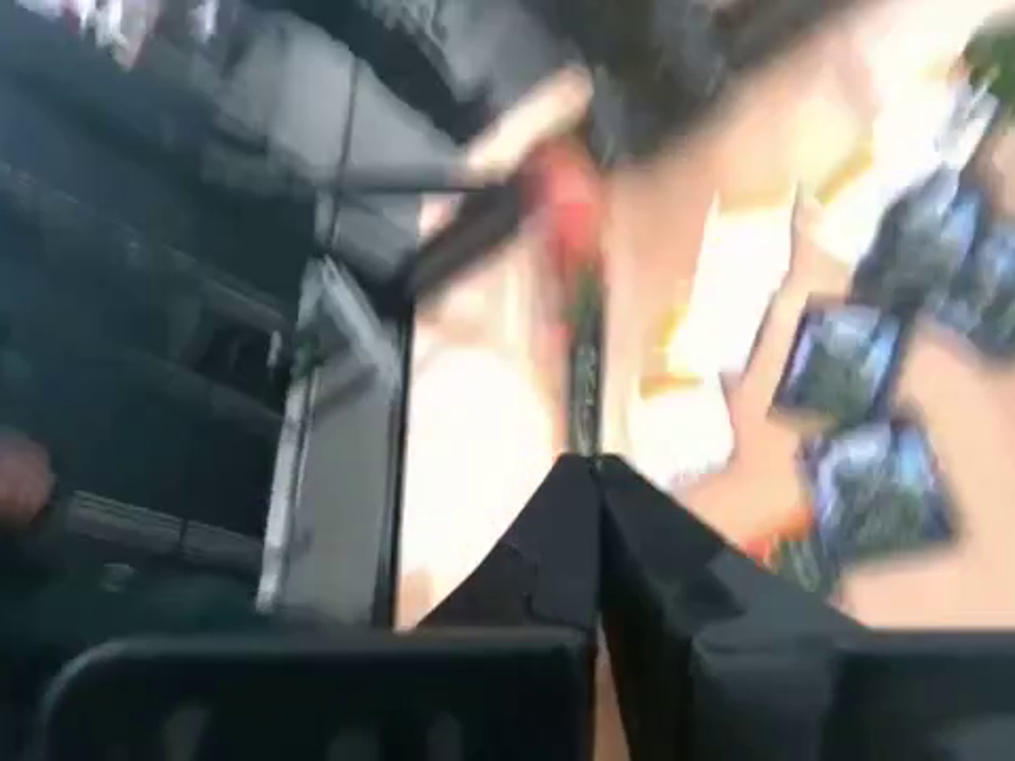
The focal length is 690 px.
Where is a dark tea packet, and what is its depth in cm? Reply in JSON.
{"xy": [872, 476], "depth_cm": 36.0}
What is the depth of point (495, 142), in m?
0.806
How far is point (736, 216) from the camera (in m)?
0.501
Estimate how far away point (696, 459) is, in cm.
43.8
